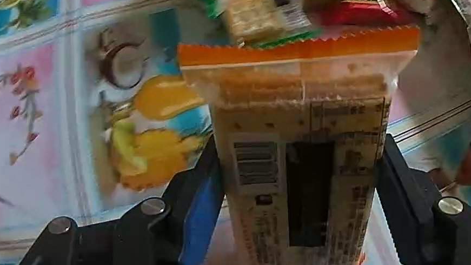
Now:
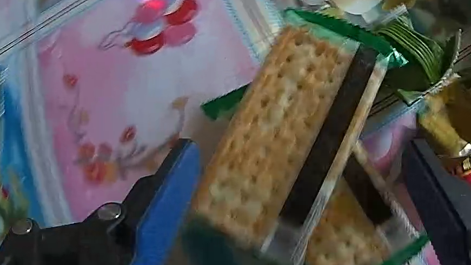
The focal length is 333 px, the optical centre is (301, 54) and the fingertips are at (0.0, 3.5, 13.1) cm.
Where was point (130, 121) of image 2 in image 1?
out of view
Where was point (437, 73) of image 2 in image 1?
out of view
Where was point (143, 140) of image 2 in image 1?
out of view
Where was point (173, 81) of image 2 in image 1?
out of view
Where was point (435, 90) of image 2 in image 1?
out of view
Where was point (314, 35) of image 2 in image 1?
out of view
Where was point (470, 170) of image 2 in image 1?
[351, 0]
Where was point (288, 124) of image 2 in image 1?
out of view
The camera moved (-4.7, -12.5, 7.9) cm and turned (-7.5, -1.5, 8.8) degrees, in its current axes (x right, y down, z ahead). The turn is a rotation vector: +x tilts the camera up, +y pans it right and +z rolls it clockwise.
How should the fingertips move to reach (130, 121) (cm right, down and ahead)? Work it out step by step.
In image 1: out of view, so can't triangulate
Estimated depth ~ 15.4 cm
Right of the camera ~ -8.9 cm
Down from the camera ~ 3.5 cm
From the fingertips = (right, down, depth) - fingertips = (-8.9, 3.5, 15.4) - (0.0, 3.5, 13.1) = (-8.9, 0.0, 2.3) cm
Between the fingers? no
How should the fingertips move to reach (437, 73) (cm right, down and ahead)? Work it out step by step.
In image 1: out of view, so can't triangulate
Estimated depth ~ 14.2 cm
Right of the camera ~ 6.1 cm
Down from the camera ~ 0.9 cm
From the fingertips = (right, down, depth) - fingertips = (6.1, 0.9, 14.2) - (0.0, 3.5, 13.1) = (6.1, -2.6, 1.1) cm
Between the fingers? no
